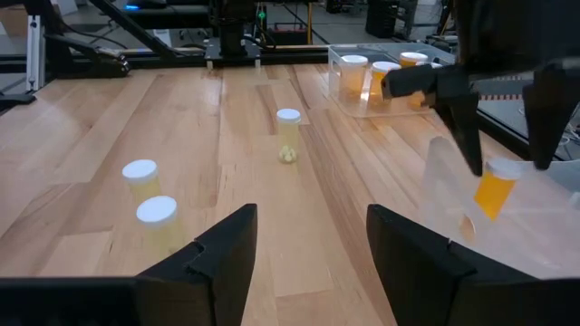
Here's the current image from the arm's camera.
- A robot reported the white cap at (158,208) as the more distant object compared with the bottle at (288,114). Was that report accurate? Return JSON.
- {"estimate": "no"}
- Once the image is turned upside down by a half-turn rotation, is the bottle at (288,114) on the right or left of the white cap at (158,208)? Return JSON.
- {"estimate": "left"}
- Does moving the white cap at (158,208) leftward, as the camera sees it, eat into the gap between it and the bottle at (288,114)? Return JSON.
- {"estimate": "no"}
- If they were exactly equal in size, which would fill less of the frame: the bottle at (288,114) or the white cap at (158,208)? Return JSON.
- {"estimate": "the bottle"}
